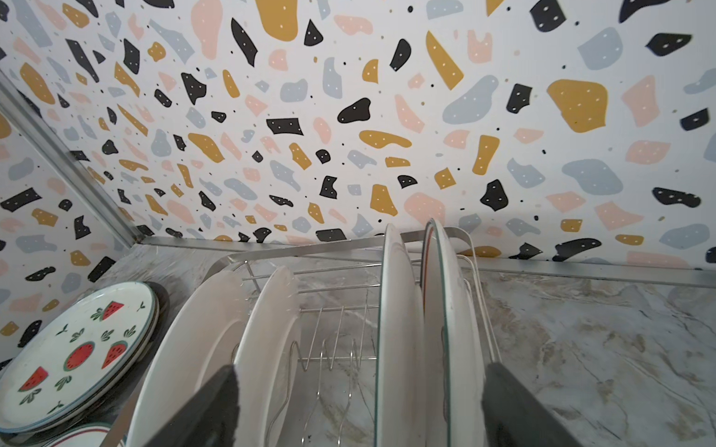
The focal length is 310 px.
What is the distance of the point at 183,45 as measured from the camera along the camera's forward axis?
0.39 meters

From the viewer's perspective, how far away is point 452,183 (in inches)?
15.62

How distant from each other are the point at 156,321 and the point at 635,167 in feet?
2.06

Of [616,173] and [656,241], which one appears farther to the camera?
[656,241]

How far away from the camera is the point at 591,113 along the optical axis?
0.29m

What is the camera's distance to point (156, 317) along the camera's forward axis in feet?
1.55

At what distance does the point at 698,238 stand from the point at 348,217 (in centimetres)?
41.7

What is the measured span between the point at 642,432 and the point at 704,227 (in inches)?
8.49

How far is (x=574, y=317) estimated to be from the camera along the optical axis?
1.106 ft

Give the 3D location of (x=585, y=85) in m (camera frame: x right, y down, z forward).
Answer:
(0.213, -0.122, 0.281)

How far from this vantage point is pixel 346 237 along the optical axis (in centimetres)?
52.9

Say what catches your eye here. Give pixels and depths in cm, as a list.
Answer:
- watermelon plate [74,357]: 45.9 cm

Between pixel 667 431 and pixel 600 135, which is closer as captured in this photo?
pixel 667 431

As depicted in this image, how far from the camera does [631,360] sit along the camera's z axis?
29.6 centimetres

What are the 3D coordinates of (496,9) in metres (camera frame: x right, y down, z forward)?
(0.124, -0.181, 0.266)

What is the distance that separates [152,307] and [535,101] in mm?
563

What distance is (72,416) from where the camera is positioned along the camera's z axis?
0.40 meters

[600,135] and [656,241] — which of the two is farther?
[656,241]
